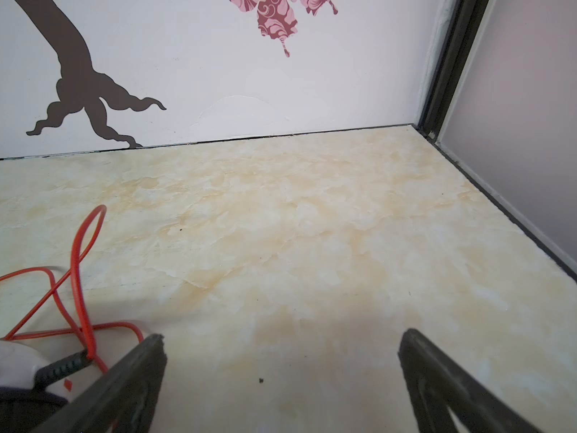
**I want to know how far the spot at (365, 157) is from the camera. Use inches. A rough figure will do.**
14 inches, roughly.

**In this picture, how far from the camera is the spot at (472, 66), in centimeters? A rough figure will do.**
About 38 centimeters from the camera.

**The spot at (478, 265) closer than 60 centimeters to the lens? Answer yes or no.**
yes

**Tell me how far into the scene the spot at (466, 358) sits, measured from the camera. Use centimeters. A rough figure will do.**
I'd estimate 18 centimeters.

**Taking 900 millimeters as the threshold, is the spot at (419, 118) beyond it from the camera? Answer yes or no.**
no

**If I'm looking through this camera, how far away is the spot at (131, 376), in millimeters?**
The camera is 76 millimeters from the spot at (131, 376).

